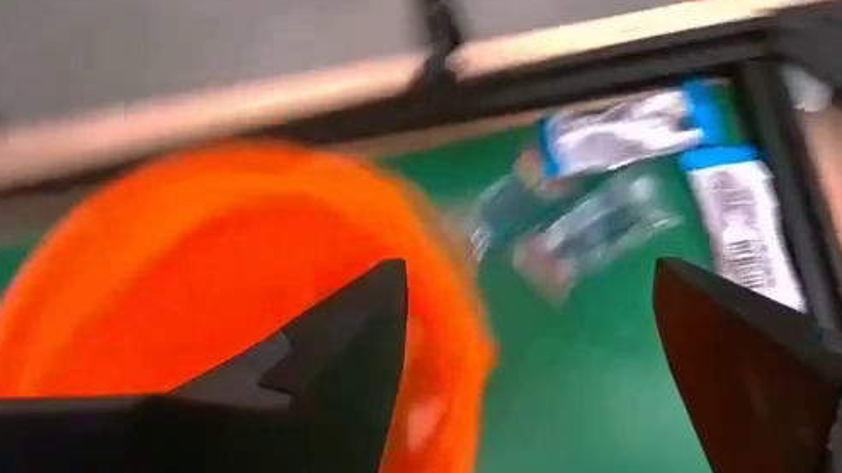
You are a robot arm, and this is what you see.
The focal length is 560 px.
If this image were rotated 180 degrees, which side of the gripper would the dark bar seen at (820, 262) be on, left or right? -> Left
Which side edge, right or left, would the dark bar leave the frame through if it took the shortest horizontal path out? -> Right
